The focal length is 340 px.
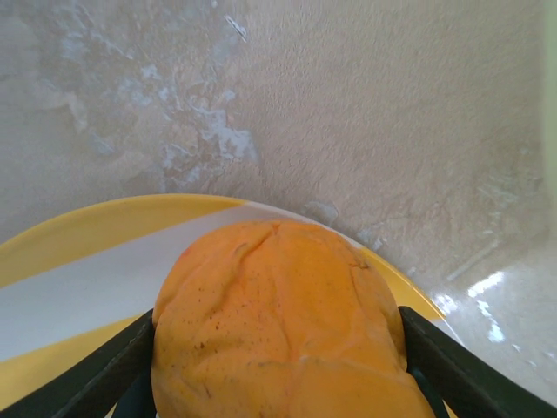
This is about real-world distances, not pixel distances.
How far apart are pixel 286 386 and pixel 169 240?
8.0cm

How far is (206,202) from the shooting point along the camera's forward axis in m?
0.123

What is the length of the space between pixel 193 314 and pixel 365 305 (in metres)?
0.039

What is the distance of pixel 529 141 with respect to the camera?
12.9 centimetres

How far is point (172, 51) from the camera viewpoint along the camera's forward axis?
0.129 meters

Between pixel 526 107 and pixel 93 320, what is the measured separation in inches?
7.34

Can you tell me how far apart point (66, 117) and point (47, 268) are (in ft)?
0.194

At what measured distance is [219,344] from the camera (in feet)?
0.227

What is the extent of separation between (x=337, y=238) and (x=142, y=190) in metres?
0.082

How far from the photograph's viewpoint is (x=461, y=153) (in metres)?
0.130

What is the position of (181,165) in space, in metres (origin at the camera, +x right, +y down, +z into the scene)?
(-0.037, -0.016, 0.133)

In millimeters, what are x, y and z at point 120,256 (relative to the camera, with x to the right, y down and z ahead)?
(-59, 19, 128)

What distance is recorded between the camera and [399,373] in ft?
0.227

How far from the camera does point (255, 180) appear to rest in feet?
0.436

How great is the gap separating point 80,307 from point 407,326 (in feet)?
0.392

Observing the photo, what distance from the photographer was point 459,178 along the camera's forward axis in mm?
131

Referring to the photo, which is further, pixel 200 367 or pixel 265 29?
pixel 265 29

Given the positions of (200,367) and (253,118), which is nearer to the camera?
(200,367)

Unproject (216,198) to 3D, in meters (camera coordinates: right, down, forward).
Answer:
(-0.021, -0.003, 0.122)

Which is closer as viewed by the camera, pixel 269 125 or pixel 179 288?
pixel 179 288

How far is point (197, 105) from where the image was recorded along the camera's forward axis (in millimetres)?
131
